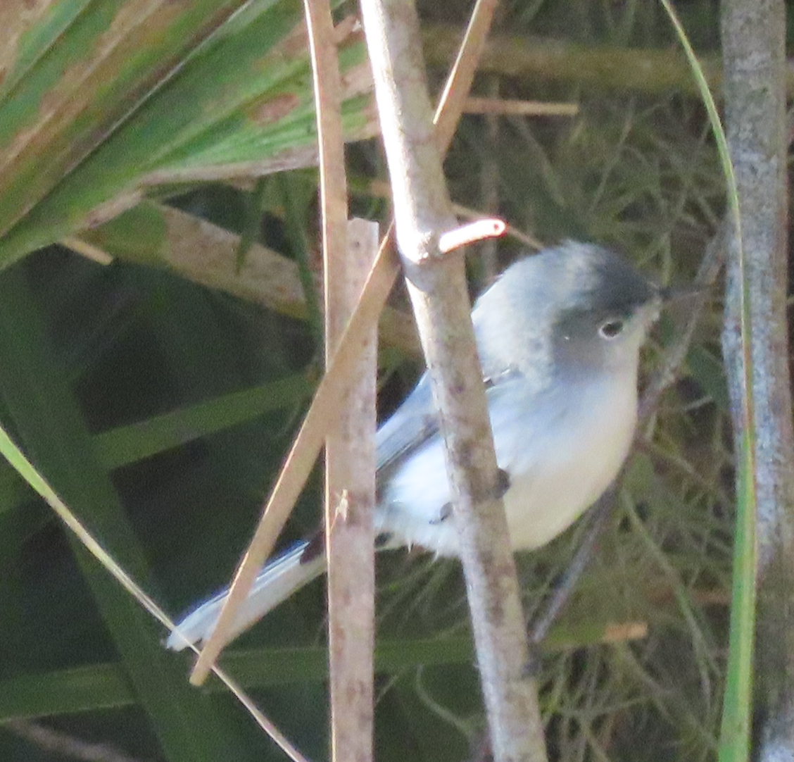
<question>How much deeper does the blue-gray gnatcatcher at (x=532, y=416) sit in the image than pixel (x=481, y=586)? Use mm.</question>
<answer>roughly 58 mm</answer>
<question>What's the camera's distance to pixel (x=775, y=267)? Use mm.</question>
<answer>roughly 261 mm</answer>
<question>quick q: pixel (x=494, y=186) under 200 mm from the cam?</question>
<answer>no</answer>
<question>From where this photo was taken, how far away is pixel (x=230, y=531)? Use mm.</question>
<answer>roughly 302 mm</answer>
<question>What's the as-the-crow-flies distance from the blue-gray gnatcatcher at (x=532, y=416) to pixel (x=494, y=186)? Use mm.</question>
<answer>roughly 68 mm</answer>
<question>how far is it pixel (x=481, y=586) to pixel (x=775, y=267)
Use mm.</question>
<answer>roughly 82 mm</answer>
